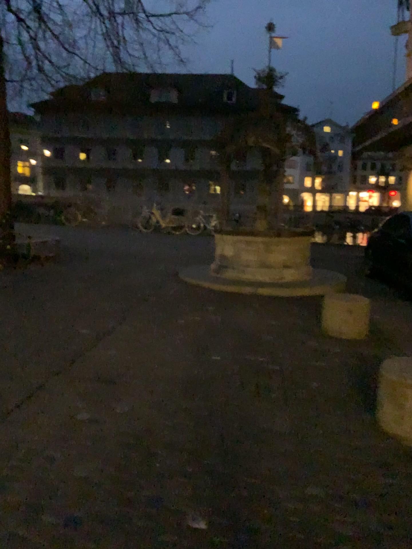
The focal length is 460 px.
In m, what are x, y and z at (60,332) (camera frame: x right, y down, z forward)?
(-1.42, 0.62, 4.49)

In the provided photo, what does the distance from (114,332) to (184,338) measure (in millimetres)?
719

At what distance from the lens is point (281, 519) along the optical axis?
196cm

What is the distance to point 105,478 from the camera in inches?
86.1

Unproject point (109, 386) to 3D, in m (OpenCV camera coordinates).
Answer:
(-0.69, 0.84, 3.30)

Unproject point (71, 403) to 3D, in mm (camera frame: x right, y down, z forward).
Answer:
(-873, 876, 2986)

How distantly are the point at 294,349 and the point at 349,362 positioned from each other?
0.53 metres

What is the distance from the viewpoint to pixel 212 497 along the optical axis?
208cm

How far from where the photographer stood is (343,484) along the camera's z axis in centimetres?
223

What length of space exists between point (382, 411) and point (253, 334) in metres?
2.13

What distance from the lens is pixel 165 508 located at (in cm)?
200

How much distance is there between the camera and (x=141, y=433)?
2.63 meters

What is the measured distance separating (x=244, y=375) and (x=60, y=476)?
5.87 ft

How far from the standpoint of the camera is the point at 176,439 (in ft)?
8.48

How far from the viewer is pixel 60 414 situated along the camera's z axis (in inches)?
111

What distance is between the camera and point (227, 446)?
255 centimetres

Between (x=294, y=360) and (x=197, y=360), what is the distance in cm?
86
